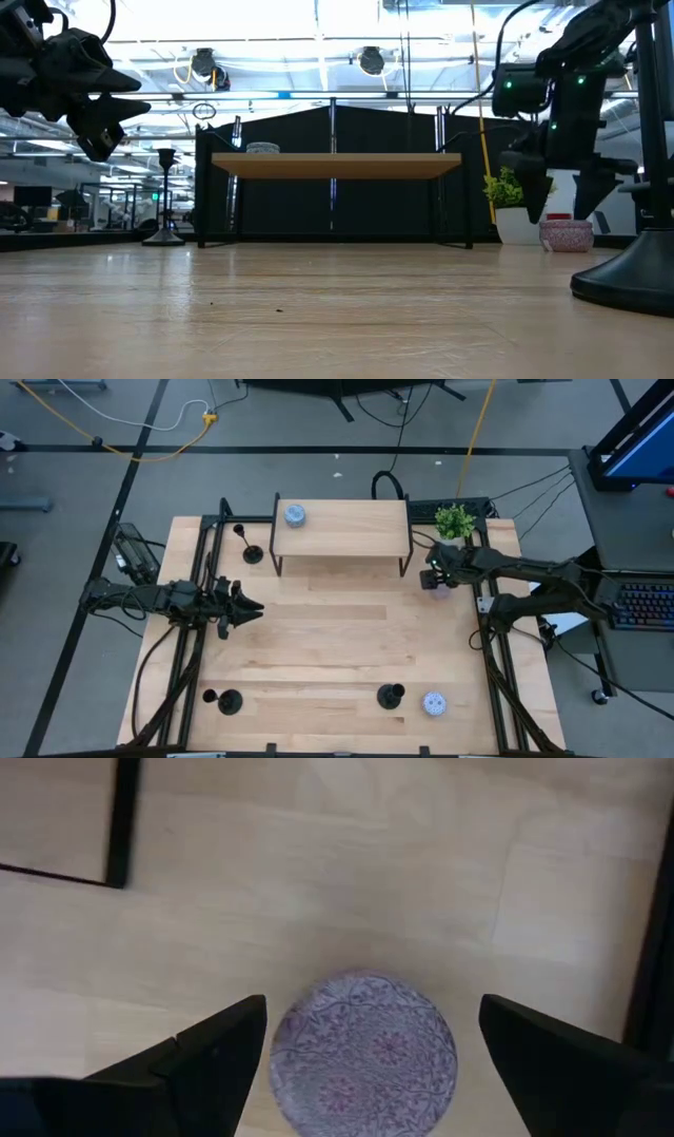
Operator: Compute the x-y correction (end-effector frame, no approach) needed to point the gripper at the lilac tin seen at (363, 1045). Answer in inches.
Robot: left: 0.1; down: 0.6
